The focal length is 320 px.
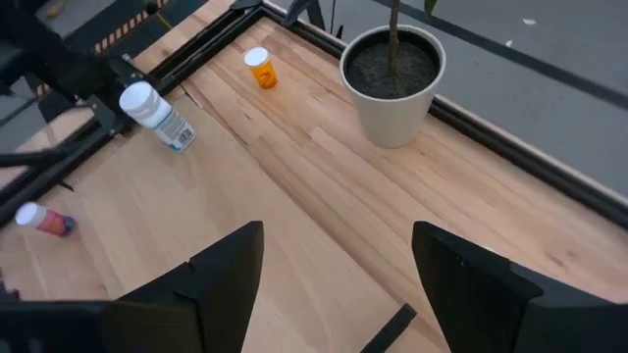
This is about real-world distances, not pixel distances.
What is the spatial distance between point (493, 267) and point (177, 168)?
383 millimetres

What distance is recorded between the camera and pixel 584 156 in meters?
1.28

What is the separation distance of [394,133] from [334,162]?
0.11 metres

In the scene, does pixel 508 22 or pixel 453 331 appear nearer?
pixel 453 331

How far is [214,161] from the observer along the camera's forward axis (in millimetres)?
385

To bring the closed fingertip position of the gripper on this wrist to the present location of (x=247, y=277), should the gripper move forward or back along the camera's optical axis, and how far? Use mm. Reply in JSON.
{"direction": "back", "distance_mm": 23}

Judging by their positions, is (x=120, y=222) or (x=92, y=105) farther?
(x=92, y=105)

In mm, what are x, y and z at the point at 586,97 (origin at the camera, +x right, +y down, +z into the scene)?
(1216, -358, 1389)

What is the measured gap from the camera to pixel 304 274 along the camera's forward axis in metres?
0.30

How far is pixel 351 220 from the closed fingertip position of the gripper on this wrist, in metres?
0.37

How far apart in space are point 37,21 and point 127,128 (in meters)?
0.23

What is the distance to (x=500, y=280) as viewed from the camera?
66 millimetres

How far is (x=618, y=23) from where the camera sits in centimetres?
151.9

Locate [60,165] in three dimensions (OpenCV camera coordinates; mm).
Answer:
(-502, -27, 634)

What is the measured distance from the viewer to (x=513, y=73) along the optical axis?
152.5 cm

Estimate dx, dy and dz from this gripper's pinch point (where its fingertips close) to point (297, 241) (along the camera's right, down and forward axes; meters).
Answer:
(-0.023, 0.043, 0.206)

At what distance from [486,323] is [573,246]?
43.6cm

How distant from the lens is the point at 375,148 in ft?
1.69

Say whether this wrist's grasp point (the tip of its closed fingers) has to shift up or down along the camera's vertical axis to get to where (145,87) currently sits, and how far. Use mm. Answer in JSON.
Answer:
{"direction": "up", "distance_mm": 117}

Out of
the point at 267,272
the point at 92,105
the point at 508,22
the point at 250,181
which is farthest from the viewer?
the point at 508,22

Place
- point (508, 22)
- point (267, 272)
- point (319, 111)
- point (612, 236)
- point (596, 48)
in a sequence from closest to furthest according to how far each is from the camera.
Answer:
1. point (267, 272)
2. point (612, 236)
3. point (319, 111)
4. point (596, 48)
5. point (508, 22)

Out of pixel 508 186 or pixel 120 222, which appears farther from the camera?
pixel 508 186

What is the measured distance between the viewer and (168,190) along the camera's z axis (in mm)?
381

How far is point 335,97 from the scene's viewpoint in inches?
22.89

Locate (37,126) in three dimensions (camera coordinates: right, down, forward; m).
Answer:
(-1.769, -0.337, 2.050)

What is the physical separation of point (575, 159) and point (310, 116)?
1292 mm

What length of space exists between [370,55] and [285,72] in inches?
9.52
